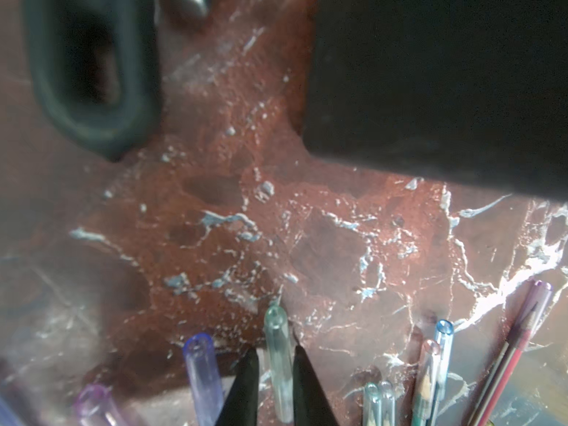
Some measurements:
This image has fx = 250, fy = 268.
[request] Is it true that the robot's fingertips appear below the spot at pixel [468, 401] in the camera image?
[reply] No.
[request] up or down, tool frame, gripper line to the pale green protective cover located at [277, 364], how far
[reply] 0.2 inches down.
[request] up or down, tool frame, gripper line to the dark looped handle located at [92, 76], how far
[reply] 3.5 inches up.
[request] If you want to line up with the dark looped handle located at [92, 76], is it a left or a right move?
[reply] Left.
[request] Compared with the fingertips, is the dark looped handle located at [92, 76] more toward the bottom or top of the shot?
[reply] Top.
